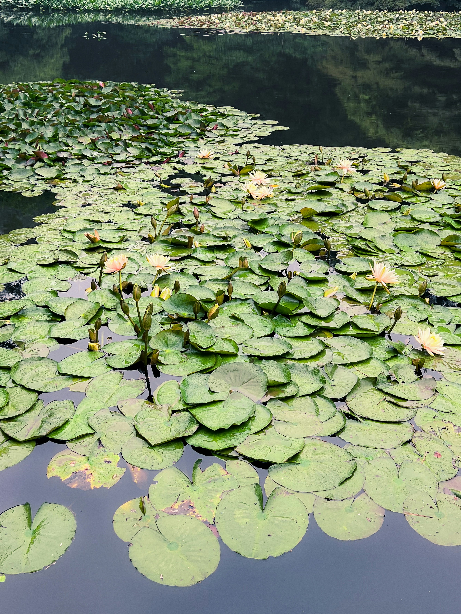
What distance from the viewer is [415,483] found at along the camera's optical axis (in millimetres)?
1135

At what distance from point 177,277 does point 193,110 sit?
10.9 feet

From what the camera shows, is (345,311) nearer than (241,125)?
Yes

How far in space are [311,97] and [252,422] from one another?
5210mm

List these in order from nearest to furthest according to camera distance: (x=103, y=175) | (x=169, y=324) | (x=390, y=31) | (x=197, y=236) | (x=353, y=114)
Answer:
(x=169, y=324) → (x=197, y=236) → (x=103, y=175) → (x=353, y=114) → (x=390, y=31)

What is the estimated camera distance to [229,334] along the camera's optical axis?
1.62 metres

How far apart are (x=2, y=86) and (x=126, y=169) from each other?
3256 millimetres

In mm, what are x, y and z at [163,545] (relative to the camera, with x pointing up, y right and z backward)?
(-511, -144, -1003)

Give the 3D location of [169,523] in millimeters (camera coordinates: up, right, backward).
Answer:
(-484, -137, -1044)

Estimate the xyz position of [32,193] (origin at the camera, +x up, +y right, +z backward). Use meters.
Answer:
(0.76, -1.32, -3.04)

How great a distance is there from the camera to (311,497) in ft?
3.65

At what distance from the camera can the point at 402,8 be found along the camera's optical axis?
1444cm

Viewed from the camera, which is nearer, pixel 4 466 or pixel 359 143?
pixel 4 466

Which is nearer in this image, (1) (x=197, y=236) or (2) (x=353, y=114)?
(1) (x=197, y=236)

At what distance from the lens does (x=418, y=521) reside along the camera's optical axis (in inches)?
41.8

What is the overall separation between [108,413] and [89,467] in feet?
0.54

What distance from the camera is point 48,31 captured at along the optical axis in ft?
39.8

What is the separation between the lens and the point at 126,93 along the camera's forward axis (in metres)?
4.86

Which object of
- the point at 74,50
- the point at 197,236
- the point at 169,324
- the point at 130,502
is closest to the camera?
the point at 130,502

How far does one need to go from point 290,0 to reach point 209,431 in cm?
2503

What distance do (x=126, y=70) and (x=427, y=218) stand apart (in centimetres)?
656

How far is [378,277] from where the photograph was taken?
172cm

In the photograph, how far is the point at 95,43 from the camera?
404 inches
